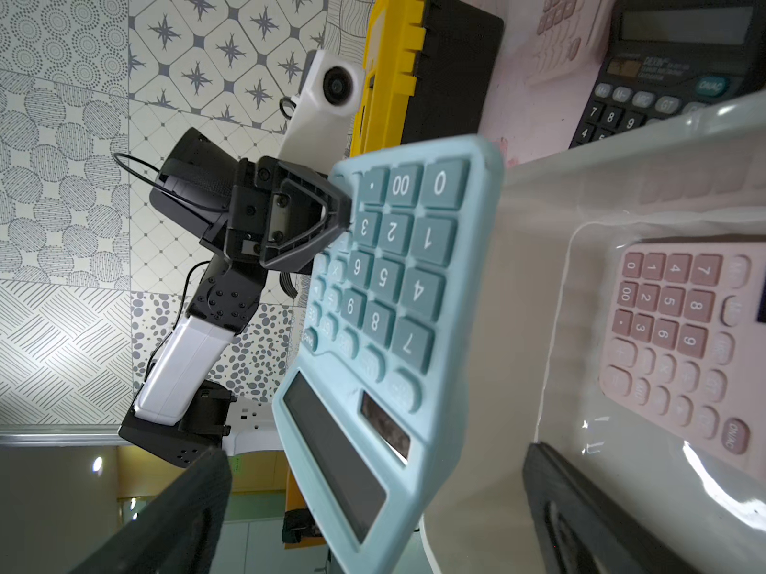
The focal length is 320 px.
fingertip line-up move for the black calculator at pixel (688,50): right by 21.5 cm; up by 12.1 cm
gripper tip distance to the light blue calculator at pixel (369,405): 3.9 cm
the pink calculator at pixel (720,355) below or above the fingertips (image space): above
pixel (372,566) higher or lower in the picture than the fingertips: lower
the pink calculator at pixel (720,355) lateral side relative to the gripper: right
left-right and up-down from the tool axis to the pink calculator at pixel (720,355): right by 20.5 cm; down by 3.5 cm
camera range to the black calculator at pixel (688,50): 22.1 cm
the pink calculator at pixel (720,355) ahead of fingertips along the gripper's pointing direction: 9.2 cm
